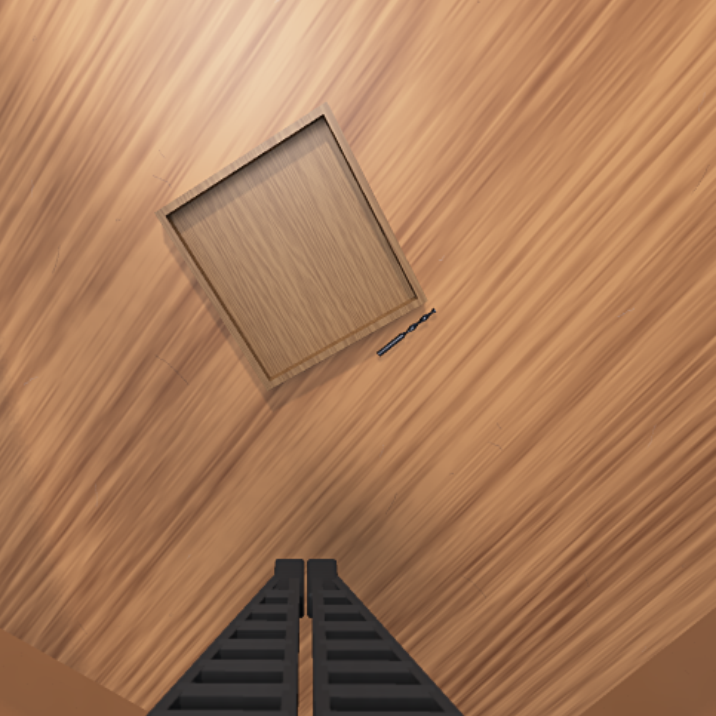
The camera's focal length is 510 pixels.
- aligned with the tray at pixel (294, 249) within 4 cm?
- no
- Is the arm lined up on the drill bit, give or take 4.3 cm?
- no
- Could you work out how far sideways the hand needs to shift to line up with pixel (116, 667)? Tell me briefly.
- That's 18.0 cm to the left.
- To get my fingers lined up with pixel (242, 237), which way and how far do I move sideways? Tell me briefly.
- 4.6 cm to the left.
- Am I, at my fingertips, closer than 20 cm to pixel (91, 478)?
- no
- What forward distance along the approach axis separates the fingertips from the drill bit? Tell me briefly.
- Still 25.6 cm.
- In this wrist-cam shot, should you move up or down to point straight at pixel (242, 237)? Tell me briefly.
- In the picture, up.
